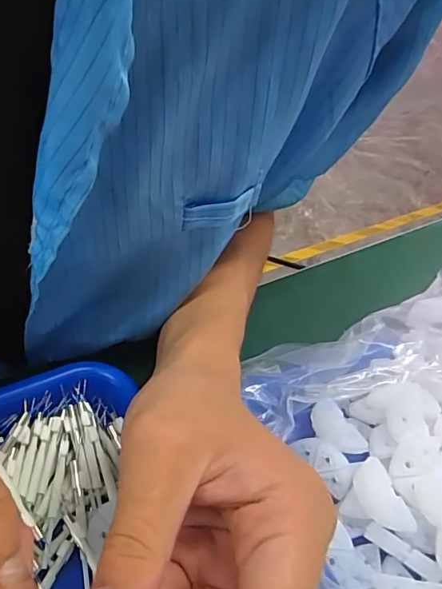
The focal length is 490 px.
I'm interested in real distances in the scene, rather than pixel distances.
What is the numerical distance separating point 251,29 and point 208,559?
0.190 metres

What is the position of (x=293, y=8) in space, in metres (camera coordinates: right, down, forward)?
(0.022, -0.099, 0.199)

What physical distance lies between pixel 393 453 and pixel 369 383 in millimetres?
51

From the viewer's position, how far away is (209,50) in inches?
7.66

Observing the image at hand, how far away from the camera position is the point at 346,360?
0.968ft

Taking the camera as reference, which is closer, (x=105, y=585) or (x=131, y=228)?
(x=105, y=585)

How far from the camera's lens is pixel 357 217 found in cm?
169.2

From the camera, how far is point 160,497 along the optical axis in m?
0.139

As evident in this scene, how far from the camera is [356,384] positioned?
26.5 centimetres

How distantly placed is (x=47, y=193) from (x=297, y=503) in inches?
5.38

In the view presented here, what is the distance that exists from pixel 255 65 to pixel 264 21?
0.53 inches

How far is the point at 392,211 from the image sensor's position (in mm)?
1874

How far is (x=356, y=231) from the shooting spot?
1669mm

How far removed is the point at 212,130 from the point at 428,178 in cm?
184.7

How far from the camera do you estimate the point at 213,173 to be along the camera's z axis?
225 mm

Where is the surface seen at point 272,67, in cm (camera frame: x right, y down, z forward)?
(1.6, -8.3, 20.7)

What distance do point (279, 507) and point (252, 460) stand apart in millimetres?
17

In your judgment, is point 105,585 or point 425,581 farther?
point 425,581

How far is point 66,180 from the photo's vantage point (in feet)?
0.565

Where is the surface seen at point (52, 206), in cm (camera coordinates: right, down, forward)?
(-6.4, -3.2, 18.1)
